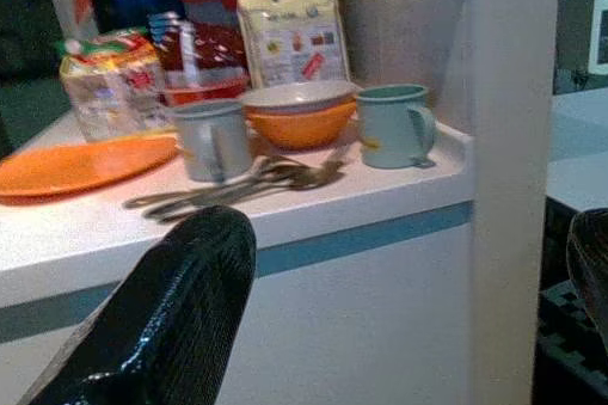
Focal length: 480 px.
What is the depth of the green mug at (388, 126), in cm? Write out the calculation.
Actual size: about 8.4 cm
Edge pixels: (360, 128), (435, 124)
Size in the image = sqrt((435 - 360)^2 + (128 - 124)^2) = 75 px
Depth = focal length * actual size / size in the image = 480 * 8.4 / 75 = 53.8 cm
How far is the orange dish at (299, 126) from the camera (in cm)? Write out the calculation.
Actual size: about 11.0 cm
Edge pixels: (257, 130), (345, 123)
Size in the image = sqrt((345 - 257)^2 + (130 - 123)^2) = 88 px
Depth = focal length * actual size / size in the image = 480 * 11.0 / 88 = 60.0 cm
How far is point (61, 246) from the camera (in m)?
0.414
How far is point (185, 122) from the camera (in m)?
0.513
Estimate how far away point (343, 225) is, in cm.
47.4
